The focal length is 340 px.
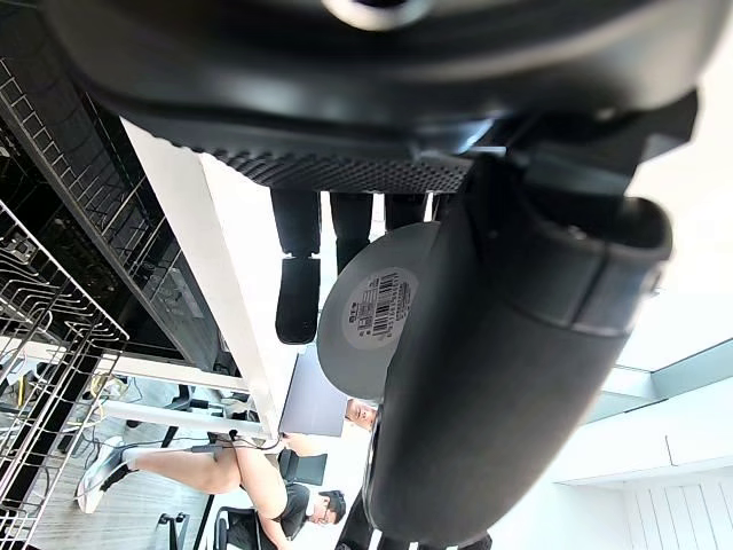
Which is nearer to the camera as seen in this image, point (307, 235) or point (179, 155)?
point (307, 235)

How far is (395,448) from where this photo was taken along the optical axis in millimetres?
65

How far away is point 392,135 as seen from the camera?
0.166ft

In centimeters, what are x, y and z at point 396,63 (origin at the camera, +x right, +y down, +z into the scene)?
(0.2, -2.7, 4.0)

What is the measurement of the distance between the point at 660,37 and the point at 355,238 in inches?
4.87

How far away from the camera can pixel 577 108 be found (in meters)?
0.044

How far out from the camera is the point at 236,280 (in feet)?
1.045

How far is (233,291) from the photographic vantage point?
1.097 ft

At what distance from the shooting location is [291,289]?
0.483ft

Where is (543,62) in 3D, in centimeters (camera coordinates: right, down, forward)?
(1.8, -2.6, 3.9)

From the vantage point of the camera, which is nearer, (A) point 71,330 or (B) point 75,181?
(B) point 75,181

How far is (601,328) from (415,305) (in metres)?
0.029

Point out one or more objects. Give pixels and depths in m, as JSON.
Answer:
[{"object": "cup", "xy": [372, 309], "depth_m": 0.118}]

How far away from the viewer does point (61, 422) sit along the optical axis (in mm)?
544

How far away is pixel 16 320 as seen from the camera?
527 millimetres

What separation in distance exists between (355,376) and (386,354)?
0.013 meters

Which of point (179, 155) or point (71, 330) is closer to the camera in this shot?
point (179, 155)

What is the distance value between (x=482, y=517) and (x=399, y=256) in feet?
0.261
